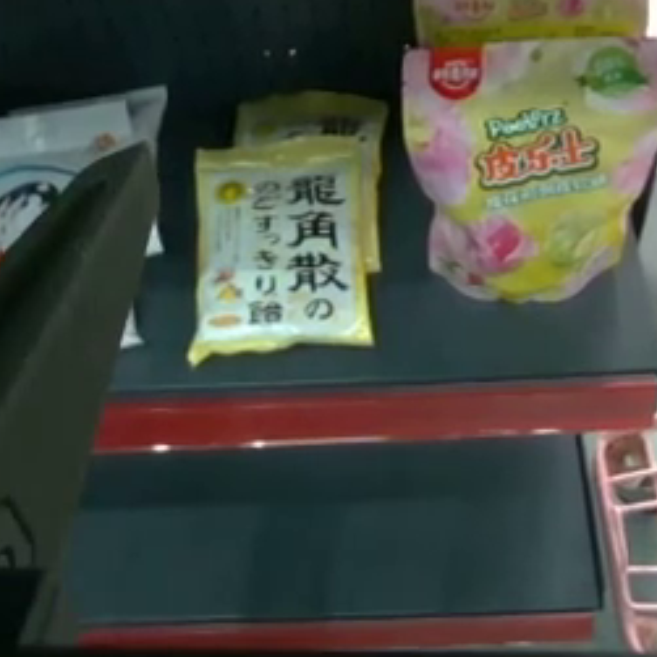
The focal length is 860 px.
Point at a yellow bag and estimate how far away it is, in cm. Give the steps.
Position in the image: (281, 273)
Edges: (200, 253), (359, 246)
Size in pixels = √((359 - 200)² + (253 - 246)²) = 159 px
Physical size ≈ 12.0 cm
Distance = focal length · physical size / size in pixels = 860 · 12.0 / 159 = 64.9 cm
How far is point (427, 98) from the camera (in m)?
0.538
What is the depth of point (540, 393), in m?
0.608
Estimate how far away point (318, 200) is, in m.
0.668
